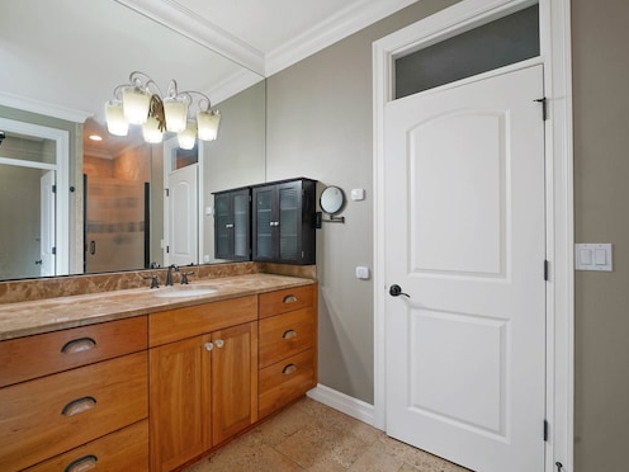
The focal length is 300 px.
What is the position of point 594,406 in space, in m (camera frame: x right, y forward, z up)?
(1.20, 1.42, -0.74)

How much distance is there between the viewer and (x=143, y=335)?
132cm

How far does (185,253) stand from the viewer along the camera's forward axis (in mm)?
2249

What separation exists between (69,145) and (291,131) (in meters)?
1.55

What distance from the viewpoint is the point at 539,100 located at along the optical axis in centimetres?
152

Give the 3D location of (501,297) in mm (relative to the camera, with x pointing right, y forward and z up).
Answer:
(943, 1631, -317)

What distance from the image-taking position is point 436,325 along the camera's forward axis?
1808 millimetres

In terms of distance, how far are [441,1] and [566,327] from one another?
1.85 m

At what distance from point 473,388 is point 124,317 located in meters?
1.80

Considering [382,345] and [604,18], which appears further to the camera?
[382,345]

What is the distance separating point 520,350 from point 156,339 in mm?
1769

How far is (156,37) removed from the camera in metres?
1.97

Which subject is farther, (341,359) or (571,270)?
(341,359)

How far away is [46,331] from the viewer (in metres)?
1.04

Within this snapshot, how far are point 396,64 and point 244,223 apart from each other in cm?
164

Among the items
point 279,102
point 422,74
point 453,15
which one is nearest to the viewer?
point 453,15

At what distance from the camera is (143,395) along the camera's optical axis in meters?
1.31

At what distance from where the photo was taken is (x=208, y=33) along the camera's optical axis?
2.21 meters

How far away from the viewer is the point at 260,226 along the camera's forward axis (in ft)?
8.19

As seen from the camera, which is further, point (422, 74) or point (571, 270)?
point (422, 74)

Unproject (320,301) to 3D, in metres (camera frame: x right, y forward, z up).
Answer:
(0.03, 2.34, -0.51)

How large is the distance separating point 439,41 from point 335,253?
1.48 metres

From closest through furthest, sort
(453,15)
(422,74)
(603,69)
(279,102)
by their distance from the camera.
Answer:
1. (603,69)
2. (453,15)
3. (422,74)
4. (279,102)
